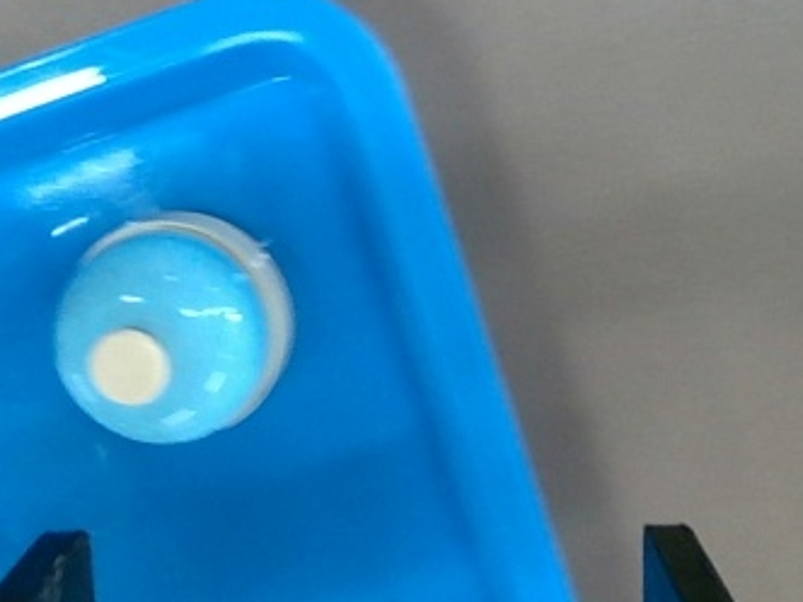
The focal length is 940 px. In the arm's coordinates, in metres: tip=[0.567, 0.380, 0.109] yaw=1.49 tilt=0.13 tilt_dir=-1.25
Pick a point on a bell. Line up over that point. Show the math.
Bell: at (165, 332)
Going straight down, the gripper lands at: (421, 387)
Gap right in the picture ≈ -0.064 m
Gap up in the picture ≈ 0.016 m
Picture right, in the arm's axes = (cos(yaw), sin(yaw)) = (cos(1.49), sin(1.49)) = (0.081, 0.997)
Picture up, in the arm's axes = (-sin(yaw), cos(yaw)) = (-0.997, 0.081)
Move = gap right · picture right + gap up · picture up = -0.064 · (0.081, 0.997) + 0.016 · (-0.997, 0.081) = (-0.021, -0.063) m
Target = tip + move = (0.567, 0.380) + (-0.021, -0.063) = (0.546, 0.317) m
Length of the move = √((-0.021)² + (-0.063)²) = 0.066 m
Lined up before the move (within 0.02 m)? 0.066 ≥ 0.02, so no
